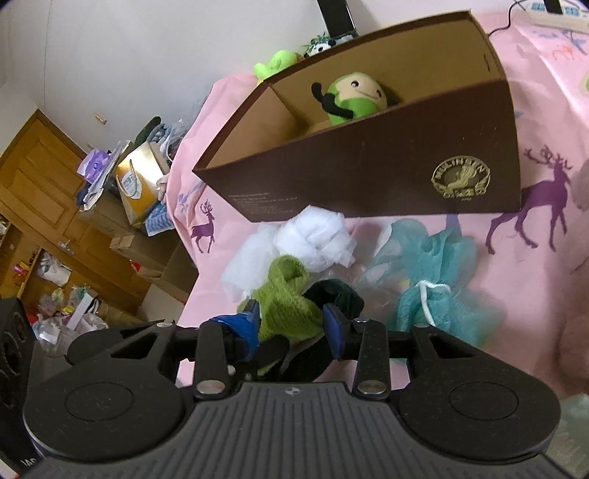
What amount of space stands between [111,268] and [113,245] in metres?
1.165

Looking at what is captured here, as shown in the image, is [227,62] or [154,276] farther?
[154,276]

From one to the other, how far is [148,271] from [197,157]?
88.8cm

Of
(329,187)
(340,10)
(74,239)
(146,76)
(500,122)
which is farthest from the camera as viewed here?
(74,239)

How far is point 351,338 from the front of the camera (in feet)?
0.292

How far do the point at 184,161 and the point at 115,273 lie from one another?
6.494 ft

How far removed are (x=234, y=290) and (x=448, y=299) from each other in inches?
6.78

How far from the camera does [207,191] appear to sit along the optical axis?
22.78 inches

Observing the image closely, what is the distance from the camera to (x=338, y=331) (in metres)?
0.096

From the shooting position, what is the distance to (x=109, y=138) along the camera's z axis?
1.445 m

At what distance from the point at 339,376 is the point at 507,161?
0.616ft

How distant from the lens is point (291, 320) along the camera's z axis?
0.464ft

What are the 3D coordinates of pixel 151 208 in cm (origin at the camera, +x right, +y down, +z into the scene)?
(-47.1, -10.6, 81.7)

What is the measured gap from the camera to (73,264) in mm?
1804

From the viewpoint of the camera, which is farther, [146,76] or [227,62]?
[146,76]

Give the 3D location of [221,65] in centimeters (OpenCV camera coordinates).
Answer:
(-24.4, -58.9, 76.8)

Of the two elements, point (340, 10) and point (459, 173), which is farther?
point (340, 10)

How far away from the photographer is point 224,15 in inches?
23.01

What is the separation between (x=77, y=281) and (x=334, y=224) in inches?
100.48

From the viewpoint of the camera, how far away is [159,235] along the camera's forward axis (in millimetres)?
1162

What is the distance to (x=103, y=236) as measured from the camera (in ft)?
6.615

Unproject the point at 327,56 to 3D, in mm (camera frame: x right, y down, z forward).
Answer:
(45, -249, 309)

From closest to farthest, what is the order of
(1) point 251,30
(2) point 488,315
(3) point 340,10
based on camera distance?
(2) point 488,315
(3) point 340,10
(1) point 251,30
